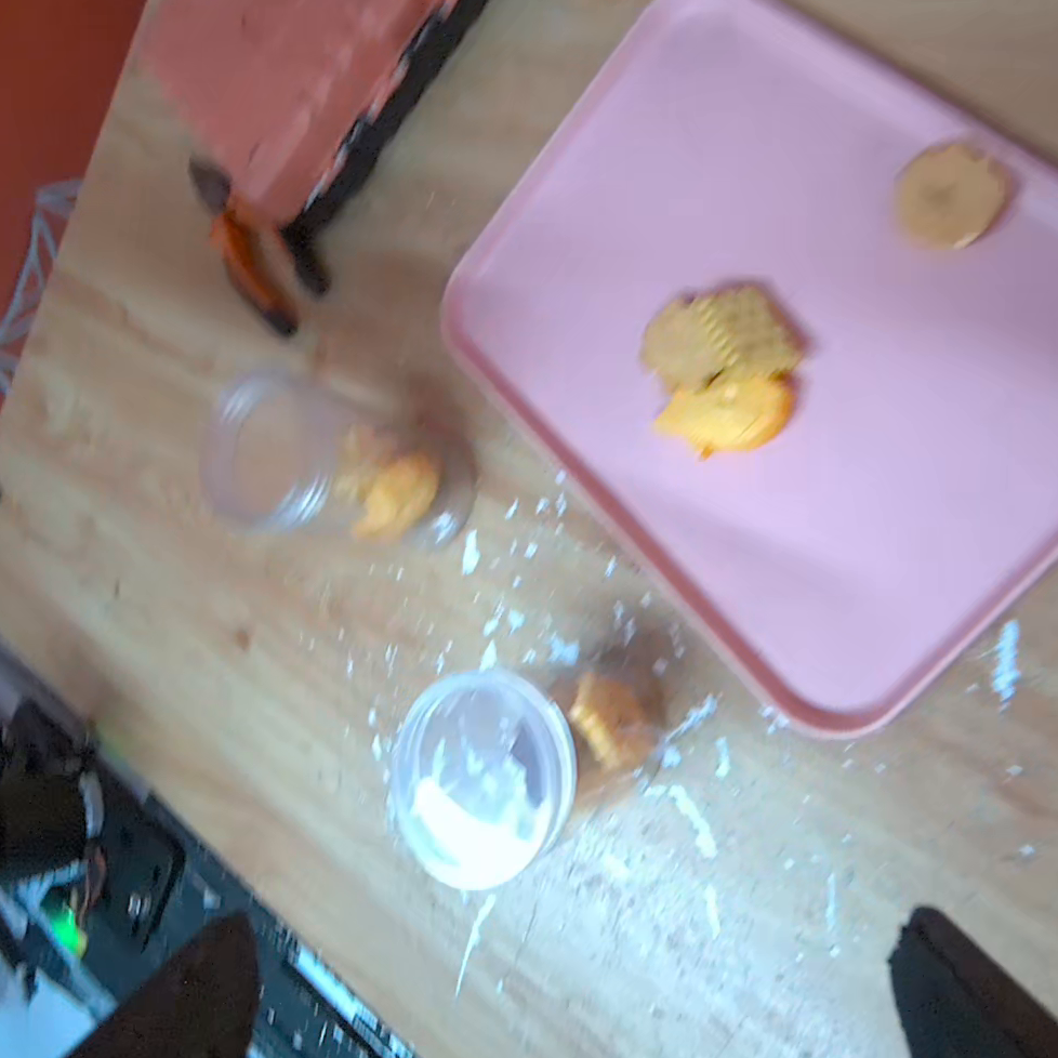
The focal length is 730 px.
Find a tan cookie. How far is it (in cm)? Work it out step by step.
Position in the image: (956, 185)
Endpoints: (905, 167), (991, 225)
Size in the image = √((991 - 905)² + (225 - 167)²) = 104 px
True size ≈ 4.2 cm
Distance from the camera = focal length · true size / size in the image = 730 · 4.2 / 104 = 29.5 cm
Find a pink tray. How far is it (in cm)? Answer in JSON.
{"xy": [1014, 366], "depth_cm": 29.5}
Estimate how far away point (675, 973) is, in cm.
32.4
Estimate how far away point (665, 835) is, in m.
0.334
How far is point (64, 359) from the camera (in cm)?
58.0
